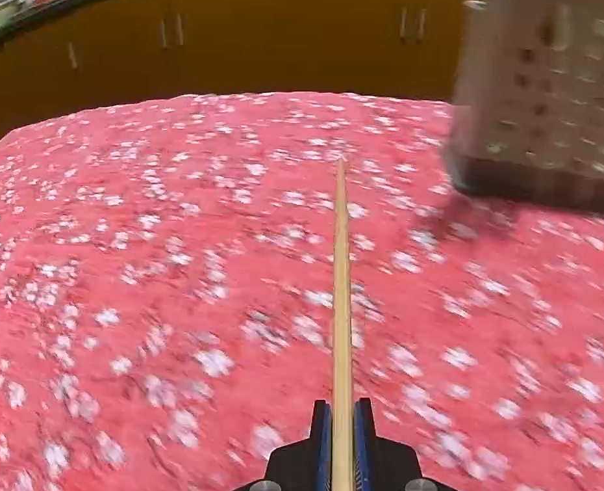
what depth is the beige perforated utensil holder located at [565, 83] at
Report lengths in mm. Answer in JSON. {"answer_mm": 164}
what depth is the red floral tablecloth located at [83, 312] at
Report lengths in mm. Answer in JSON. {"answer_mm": 163}
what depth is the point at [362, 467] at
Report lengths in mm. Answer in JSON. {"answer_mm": 76}
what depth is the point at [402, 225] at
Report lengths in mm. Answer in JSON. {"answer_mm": 198}
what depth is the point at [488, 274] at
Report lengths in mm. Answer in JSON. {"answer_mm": 171}
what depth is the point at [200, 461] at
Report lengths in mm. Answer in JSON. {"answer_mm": 114}
